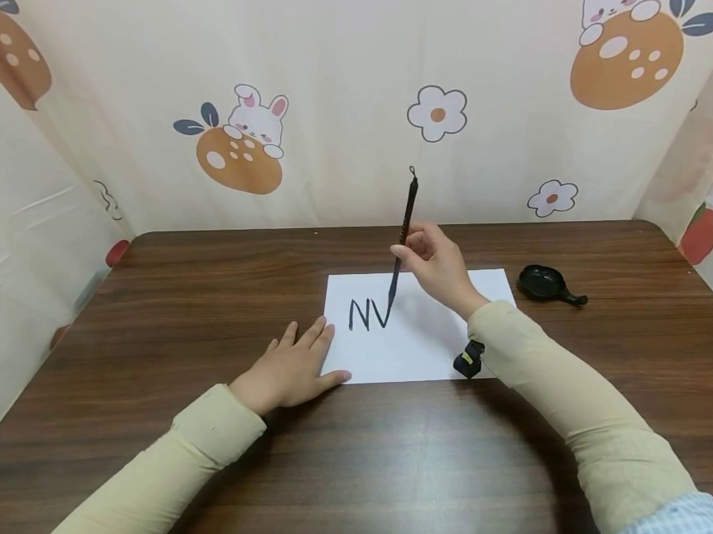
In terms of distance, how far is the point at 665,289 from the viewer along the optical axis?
0.547 m

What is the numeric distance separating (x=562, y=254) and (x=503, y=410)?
332 mm

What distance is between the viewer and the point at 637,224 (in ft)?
2.140

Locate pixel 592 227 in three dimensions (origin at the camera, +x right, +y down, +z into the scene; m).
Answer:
(0.452, -0.084, 0.660)

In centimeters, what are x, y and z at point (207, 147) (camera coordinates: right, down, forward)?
(-22.6, -20.4, 59.5)

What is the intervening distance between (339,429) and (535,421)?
236 millimetres

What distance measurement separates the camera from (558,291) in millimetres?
545

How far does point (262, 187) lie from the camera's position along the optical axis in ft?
2.098

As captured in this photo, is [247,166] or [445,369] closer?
[445,369]

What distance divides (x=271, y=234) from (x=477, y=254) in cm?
38.6

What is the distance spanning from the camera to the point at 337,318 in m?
0.564

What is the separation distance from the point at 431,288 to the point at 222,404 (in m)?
0.257

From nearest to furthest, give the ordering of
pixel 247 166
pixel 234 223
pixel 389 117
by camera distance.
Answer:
pixel 389 117, pixel 247 166, pixel 234 223

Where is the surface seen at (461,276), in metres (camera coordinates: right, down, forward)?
(0.127, 0.013, 0.434)

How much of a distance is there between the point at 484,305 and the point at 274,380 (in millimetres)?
249

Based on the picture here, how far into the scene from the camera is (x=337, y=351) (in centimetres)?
52.2

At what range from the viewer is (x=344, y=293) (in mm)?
596

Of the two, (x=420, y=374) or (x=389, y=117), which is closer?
(x=420, y=374)

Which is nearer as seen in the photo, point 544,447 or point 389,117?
point 544,447

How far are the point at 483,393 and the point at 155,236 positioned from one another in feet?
2.156

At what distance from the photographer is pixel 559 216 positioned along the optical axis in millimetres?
670

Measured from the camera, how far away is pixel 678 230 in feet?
1.980

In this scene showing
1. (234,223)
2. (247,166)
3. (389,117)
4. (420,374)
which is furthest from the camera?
(234,223)
